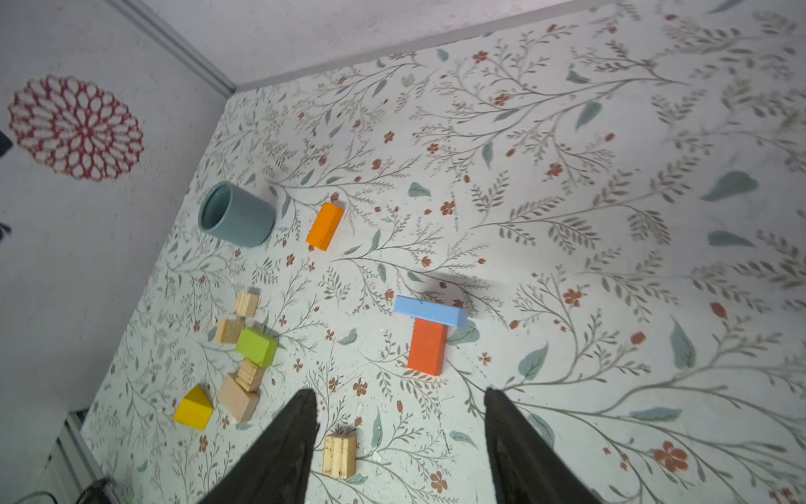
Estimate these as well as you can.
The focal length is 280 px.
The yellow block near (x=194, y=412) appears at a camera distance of 37.5 centimetres.
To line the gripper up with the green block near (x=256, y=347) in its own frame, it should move 18.2 centimetres left and 18.4 centimetres down.
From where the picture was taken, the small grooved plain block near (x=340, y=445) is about 27.0 centimetres away.
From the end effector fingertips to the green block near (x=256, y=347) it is 33.2 centimetres.
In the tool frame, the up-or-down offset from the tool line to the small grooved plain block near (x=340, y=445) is 19.5 centimetres down.
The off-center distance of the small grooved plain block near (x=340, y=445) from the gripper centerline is 5.6 centimetres left.
